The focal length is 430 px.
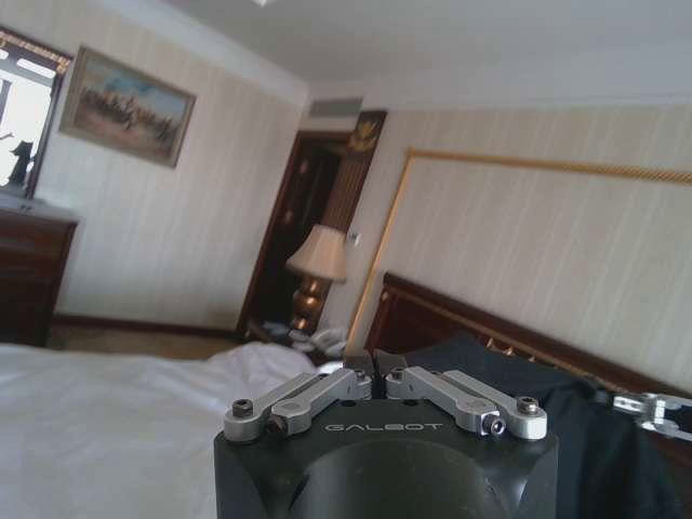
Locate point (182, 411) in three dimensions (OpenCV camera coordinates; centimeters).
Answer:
(-55.5, 48.7, 141.8)

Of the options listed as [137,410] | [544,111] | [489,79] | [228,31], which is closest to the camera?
[137,410]

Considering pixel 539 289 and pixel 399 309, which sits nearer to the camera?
pixel 539 289

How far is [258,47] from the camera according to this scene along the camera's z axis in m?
3.290

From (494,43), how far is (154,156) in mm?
2497

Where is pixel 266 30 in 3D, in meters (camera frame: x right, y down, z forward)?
(-0.569, -1.642, 2.954)

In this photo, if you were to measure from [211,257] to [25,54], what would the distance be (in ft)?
6.069

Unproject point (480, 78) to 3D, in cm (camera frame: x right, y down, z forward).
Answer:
(77.1, -109.2, 246.5)

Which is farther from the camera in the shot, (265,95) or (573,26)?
(265,95)

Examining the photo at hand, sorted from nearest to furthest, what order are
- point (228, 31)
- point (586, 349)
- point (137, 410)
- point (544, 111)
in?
point (137, 410) < point (586, 349) < point (544, 111) < point (228, 31)

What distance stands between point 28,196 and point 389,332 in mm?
2544

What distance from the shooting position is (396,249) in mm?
2699

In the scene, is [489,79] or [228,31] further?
[228,31]

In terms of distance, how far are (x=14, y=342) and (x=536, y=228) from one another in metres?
3.088

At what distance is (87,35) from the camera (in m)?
2.808

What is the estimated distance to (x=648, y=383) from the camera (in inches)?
61.44

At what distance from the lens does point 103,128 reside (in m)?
2.989

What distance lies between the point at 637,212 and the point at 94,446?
2.073 metres

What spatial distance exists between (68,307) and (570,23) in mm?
3610

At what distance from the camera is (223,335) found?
399.4cm

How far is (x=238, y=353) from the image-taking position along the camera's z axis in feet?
6.292

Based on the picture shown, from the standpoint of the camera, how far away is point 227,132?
3540mm

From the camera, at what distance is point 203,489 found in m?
1.083
